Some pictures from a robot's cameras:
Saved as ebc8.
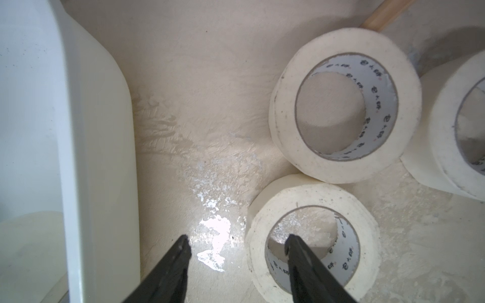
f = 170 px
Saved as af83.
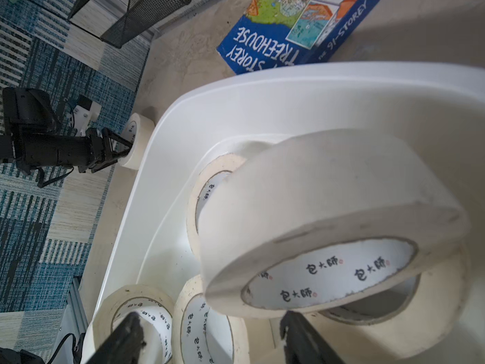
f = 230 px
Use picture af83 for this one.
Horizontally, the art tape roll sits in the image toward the right.
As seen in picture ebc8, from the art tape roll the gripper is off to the left.
